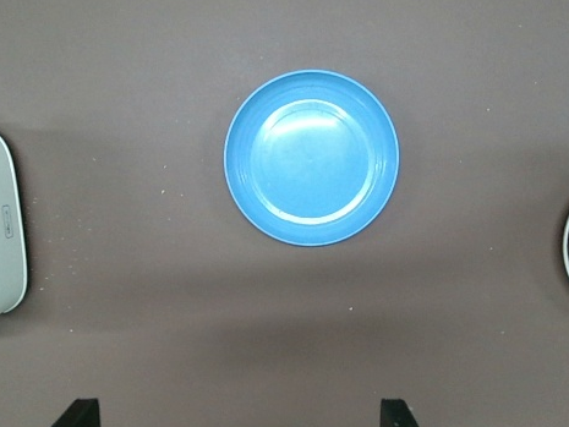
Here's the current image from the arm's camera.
**Question:** In the real world, how wide is the blue plate, in m?
**Answer:** 0.198 metres.

**Question:** How far away does the blue plate sit from the point where this was shot, in m?
**Answer:** 0.549 metres.

